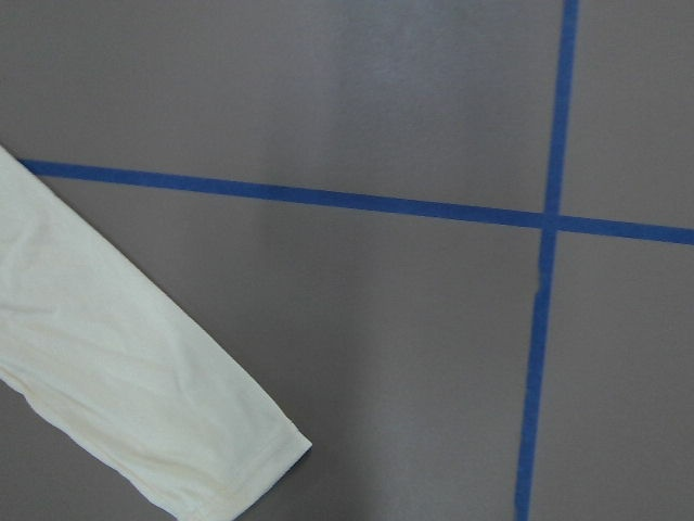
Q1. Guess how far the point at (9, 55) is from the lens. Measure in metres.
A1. roughly 0.343 metres

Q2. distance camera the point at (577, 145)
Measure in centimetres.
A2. roughly 32.0 centimetres

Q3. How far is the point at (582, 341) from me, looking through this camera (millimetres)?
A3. roughly 319 millimetres

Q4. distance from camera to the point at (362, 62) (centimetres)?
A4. roughly 32.9 centimetres

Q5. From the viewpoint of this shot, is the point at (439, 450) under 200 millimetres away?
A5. no

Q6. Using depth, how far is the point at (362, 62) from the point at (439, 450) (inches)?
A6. roughly 10.1 inches

